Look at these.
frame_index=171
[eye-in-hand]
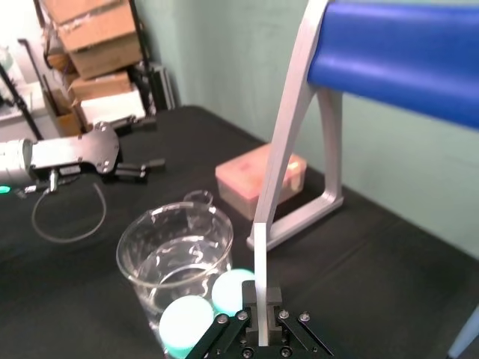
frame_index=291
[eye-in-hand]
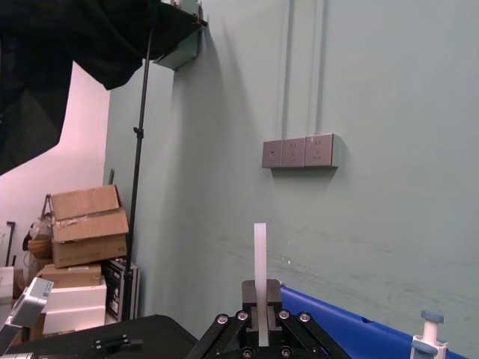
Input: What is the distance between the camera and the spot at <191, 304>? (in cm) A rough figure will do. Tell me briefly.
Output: That's 130 cm.
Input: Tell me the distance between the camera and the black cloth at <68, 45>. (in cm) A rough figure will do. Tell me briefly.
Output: Somewhere near 111 cm.
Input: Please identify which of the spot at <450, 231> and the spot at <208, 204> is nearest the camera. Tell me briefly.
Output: That's the spot at <450, 231>.
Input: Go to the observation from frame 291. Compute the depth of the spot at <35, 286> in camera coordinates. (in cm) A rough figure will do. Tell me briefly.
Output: Around 35 cm.
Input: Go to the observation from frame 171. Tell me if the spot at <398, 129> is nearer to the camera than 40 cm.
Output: No
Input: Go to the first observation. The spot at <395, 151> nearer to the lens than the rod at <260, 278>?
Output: No
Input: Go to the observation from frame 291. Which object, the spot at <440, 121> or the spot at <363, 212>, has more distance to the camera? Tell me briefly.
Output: I think the spot at <363, 212>.
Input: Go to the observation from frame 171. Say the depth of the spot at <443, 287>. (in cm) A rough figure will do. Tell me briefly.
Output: 32 cm.
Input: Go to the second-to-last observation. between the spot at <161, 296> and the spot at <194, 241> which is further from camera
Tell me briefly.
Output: I think the spot at <194, 241>.
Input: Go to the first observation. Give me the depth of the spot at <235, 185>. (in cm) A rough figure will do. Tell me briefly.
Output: Somewhere near 42 cm.
